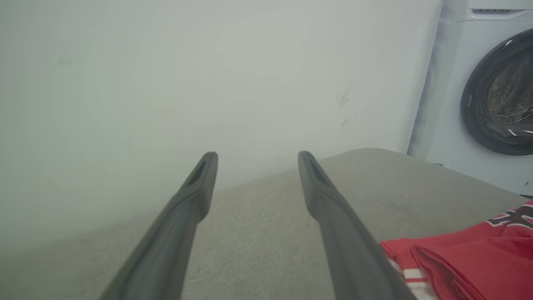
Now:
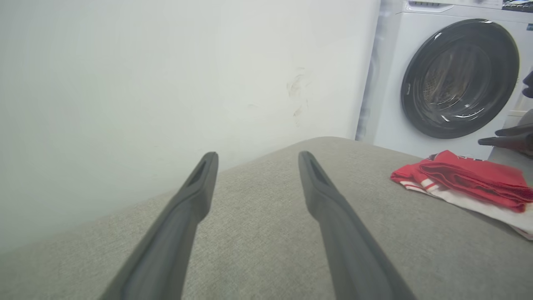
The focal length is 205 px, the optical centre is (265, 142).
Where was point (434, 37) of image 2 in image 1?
[504, 45]
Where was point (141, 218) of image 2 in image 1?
[223, 203]
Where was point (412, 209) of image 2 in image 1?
[440, 221]
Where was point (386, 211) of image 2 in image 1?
[415, 219]
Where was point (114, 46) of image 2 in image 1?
[203, 76]
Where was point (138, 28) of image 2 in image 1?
[220, 61]
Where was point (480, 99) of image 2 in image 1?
out of view
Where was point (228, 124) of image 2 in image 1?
[282, 133]
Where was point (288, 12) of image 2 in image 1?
[340, 33]
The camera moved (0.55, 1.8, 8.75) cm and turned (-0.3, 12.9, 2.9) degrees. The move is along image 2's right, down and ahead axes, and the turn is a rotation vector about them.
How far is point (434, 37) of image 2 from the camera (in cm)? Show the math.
In image 1: (504, 45)
Lens distortion: too large to triangulate
Depth by eye ≈ 78.7 cm
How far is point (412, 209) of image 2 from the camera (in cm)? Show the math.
In image 1: (440, 221)
Lens distortion: too large to triangulate
Depth by eye ≈ 25.6 cm
